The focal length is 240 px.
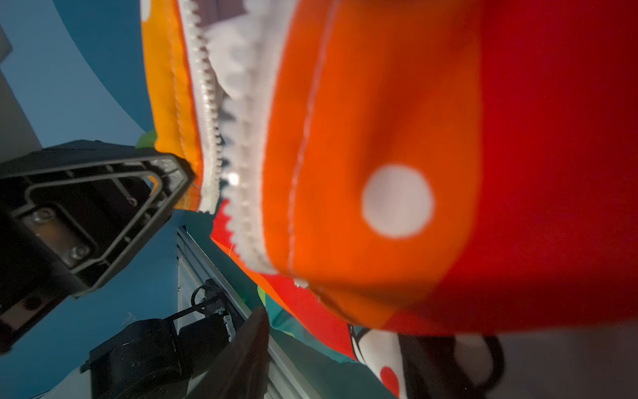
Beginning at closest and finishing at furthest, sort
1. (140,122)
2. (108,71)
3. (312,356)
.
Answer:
(312,356) < (108,71) < (140,122)

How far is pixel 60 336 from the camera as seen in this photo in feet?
1.75

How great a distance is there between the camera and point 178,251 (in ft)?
2.02

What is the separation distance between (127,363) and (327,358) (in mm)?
220

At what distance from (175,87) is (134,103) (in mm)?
505

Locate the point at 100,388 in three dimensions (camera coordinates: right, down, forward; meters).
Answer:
(-0.223, 0.180, 0.271)

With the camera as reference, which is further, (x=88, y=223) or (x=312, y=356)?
(x=312, y=356)

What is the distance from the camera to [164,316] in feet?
2.13

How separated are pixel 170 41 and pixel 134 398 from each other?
1.149 feet

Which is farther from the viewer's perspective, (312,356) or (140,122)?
(140,122)

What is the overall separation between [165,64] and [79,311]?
0.68 meters

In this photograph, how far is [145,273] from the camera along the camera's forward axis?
589mm

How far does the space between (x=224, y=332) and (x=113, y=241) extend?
29.3 centimetres

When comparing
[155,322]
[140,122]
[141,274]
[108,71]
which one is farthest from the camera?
[141,274]

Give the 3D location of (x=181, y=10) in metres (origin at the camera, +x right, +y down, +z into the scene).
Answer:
(-0.048, -0.062, 0.082)

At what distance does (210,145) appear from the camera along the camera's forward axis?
0.339 feet

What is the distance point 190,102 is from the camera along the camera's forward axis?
0.10 m

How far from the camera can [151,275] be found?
1.963ft

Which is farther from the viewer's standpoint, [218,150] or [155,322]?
[155,322]

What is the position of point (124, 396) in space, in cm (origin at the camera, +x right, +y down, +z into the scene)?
(-20.3, 19.2, 27.6)

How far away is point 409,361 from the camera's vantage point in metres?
0.07

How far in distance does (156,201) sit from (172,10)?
0.07 m

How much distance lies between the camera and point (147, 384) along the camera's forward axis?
0.944ft
